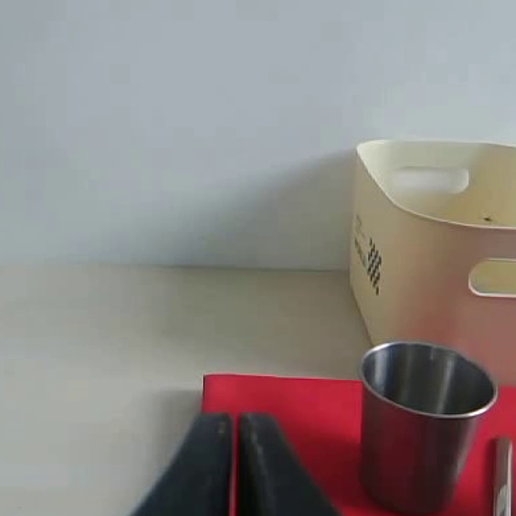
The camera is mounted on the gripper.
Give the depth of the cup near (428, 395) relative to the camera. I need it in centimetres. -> 42.1
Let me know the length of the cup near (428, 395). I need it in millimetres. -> 104
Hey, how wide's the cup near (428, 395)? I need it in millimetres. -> 63
